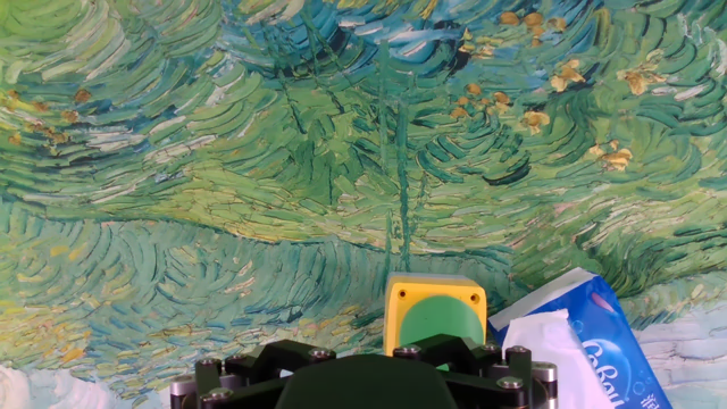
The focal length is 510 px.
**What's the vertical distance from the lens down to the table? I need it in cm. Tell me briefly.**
It's 44.0 cm up.

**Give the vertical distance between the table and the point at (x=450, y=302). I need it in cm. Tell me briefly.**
Its height is 7.7 cm.

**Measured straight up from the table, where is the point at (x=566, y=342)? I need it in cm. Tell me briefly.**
It's 5.5 cm up.

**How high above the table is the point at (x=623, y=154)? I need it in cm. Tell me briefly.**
It's 0.0 cm up.

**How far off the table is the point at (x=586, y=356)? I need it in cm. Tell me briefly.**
It's 5.1 cm up.

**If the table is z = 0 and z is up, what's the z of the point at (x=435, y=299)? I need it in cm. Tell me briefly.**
It's 7.7 cm up.

